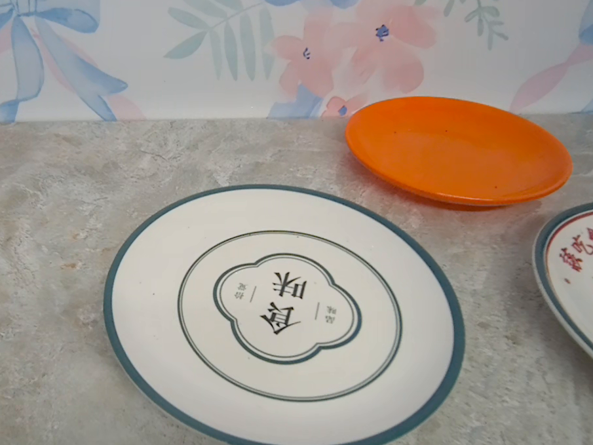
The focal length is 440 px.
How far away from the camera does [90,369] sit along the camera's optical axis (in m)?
0.199

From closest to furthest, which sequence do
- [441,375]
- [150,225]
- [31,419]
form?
1. [31,419]
2. [441,375]
3. [150,225]

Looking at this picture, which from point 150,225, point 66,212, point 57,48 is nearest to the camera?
point 150,225

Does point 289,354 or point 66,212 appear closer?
point 289,354

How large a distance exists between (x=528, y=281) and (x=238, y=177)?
19.4 cm

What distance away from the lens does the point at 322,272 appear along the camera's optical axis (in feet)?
0.914

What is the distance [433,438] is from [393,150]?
0.232 m

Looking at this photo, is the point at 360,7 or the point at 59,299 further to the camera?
the point at 360,7

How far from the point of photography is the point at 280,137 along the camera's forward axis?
0.407m

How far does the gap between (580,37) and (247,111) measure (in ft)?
0.984

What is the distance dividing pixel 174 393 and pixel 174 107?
324mm

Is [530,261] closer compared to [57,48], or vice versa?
[530,261]

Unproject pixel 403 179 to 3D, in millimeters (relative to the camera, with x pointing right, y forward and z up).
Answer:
(69, 343, 26)

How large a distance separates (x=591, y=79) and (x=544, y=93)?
3.8cm

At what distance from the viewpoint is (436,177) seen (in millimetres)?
371

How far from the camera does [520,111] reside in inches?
20.59

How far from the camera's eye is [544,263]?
0.928 ft

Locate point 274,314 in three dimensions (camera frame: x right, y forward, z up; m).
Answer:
(-0.013, 0.247, -0.048)

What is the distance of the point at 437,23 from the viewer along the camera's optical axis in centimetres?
46.4

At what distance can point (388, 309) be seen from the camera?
0.861 feet

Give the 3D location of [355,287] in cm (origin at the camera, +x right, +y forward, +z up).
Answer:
(3.1, 27.3, -3.6)

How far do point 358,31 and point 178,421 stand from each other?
1.236 feet

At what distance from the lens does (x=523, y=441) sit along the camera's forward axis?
0.704 ft
